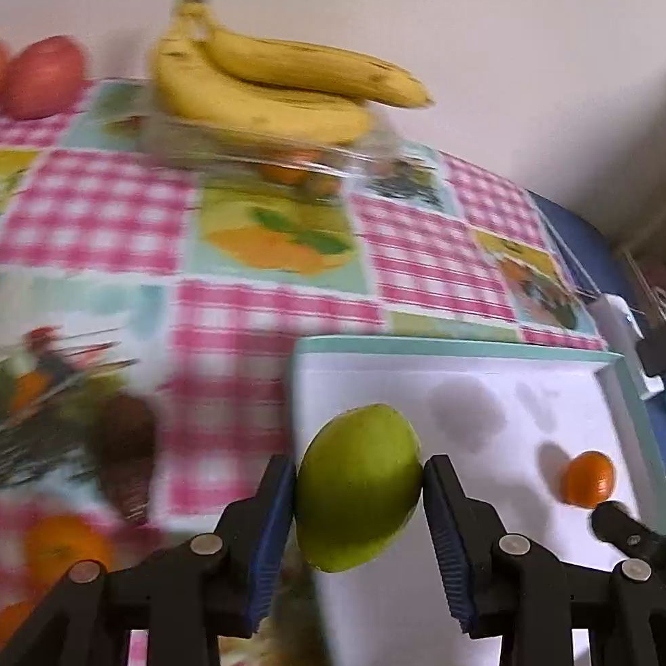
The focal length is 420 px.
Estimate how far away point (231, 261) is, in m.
0.23
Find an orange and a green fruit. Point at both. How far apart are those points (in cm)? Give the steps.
Orange: pixel (590, 473), depth: about 22.7 cm
Green fruit: pixel (360, 473), depth: about 10.2 cm
Gap in the image plane: about 15.6 cm
Depth gap = 22.7 - 10.2 = 12.5 cm
Total distance = sqrt(gap in the image plane^2 + depth gap^2) = sqrt(15.6^2 + 12.5^2) = 20.0 cm
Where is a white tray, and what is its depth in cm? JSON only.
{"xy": [511, 412], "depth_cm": 26.1}
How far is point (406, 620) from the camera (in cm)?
17.1
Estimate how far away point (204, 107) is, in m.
0.21
